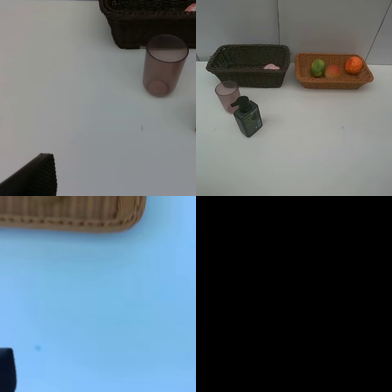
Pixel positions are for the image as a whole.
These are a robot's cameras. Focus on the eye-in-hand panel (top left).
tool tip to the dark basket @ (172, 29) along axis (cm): 39
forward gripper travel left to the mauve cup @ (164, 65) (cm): 27
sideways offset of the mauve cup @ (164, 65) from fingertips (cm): 5 to the right
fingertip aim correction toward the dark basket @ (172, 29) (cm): 8 to the right / 1 up
